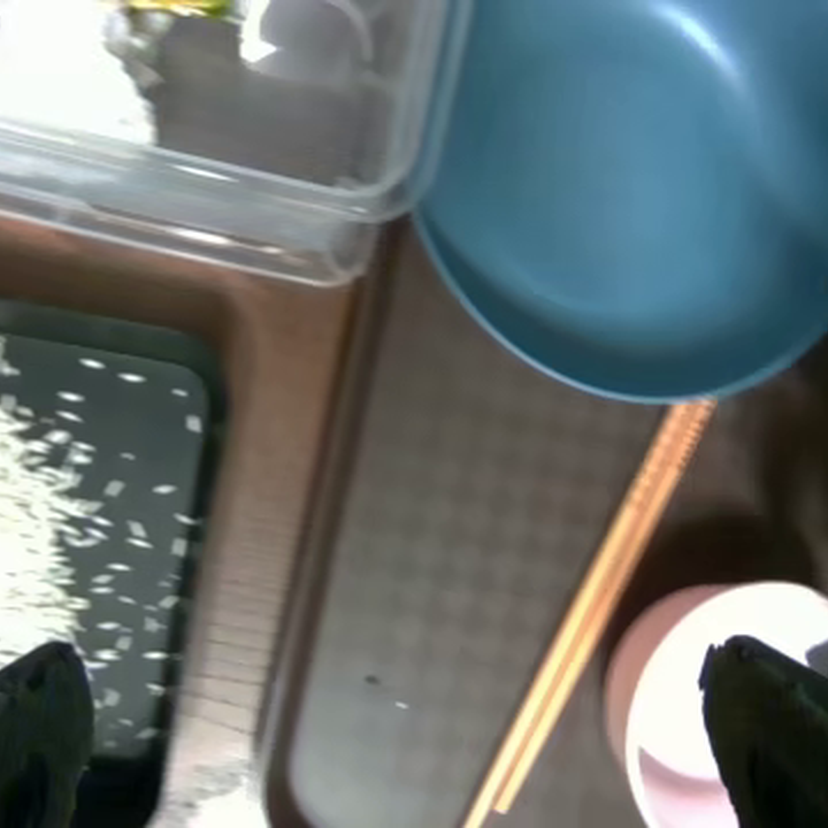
| tip-to-light blue bowl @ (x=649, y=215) offset | Right: 11.7 centimetres; up: 0.5 centimetres; forward: 27.2 centimetres |
